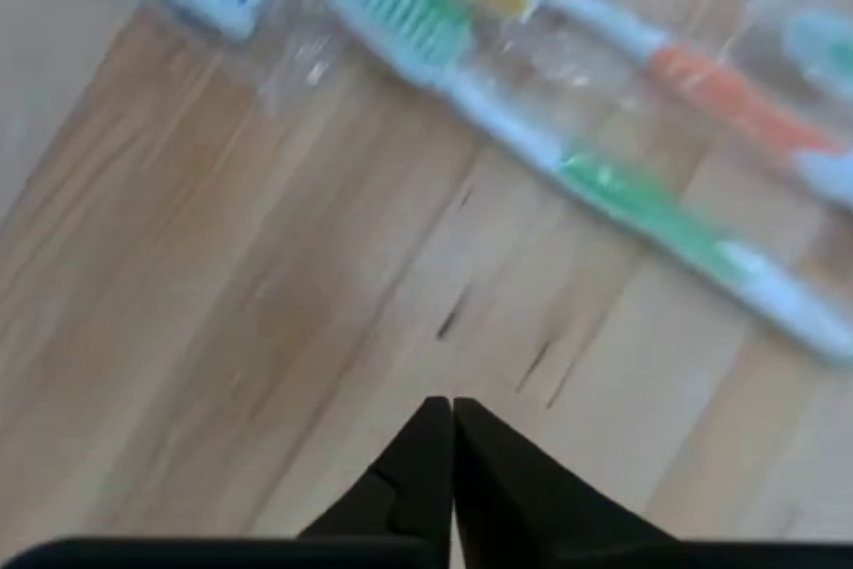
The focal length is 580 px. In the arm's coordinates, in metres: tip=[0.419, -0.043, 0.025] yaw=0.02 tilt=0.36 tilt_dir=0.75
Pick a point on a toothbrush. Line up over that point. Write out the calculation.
Toothbrush: at (414, 32)
Spot straight below the gripper: (400, 381)
Error right in the image: about 0.001 m
Error up in the image: about 0.079 m
Image right, in the arm's axes = (cos(yaw), sin(yaw)) = (cos(0.02), sin(0.02)) = (1.000, 0.020)
Image up, in the arm's axes = (-sin(yaw), cos(yaw)) = (-0.020, 1.000)
Move = error right * image right + error up * image up = 0.001 * (1.000, 0.020) + 0.079 * (-0.020, 1.000) = (-0.001, 0.079) m
Goal = tip + move = (0.419, -0.043) + (-0.001, 0.079) = (0.418, 0.036) m
Distance to move = sqrt((-0.001)^2 + 0.079^2) = 0.079 m
Lined up before the move (within 0.02 m)? 0.079 >= 0.02, so no
